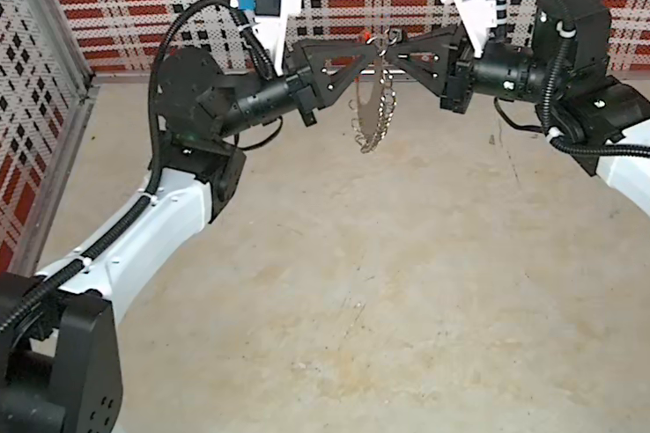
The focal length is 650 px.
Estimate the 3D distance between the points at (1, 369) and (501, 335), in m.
0.654
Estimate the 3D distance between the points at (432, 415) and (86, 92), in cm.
88.0
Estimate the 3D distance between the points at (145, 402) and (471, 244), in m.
0.518
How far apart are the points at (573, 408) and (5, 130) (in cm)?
95.4
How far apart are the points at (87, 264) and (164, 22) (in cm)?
80.0
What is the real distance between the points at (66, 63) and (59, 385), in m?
0.892
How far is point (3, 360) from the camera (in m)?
0.463
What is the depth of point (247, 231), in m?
1.031
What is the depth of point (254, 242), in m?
1.010
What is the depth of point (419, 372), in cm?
88.2
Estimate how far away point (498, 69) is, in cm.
66.1
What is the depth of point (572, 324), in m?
0.926
